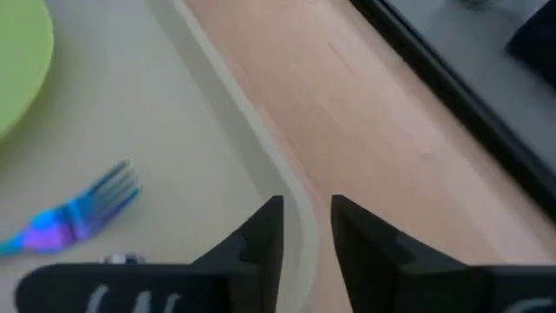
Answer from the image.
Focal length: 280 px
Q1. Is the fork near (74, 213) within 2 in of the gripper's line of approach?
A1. no

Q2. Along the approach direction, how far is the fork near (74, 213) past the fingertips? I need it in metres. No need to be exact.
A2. 0.02 m in the pointing direction.

